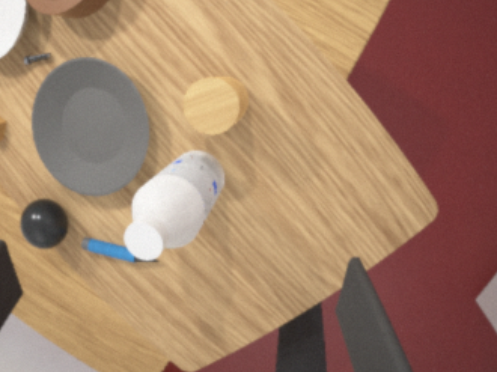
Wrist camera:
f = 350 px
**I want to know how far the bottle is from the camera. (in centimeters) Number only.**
26.9

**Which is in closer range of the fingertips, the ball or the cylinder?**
cylinder

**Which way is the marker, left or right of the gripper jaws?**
left

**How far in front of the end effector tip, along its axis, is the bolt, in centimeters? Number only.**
32.6

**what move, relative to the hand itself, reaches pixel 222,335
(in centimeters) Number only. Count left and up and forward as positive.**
[-0.9, -31.9, 25.3]

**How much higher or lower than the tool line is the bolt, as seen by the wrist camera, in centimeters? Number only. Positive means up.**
5.0

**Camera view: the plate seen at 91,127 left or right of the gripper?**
left

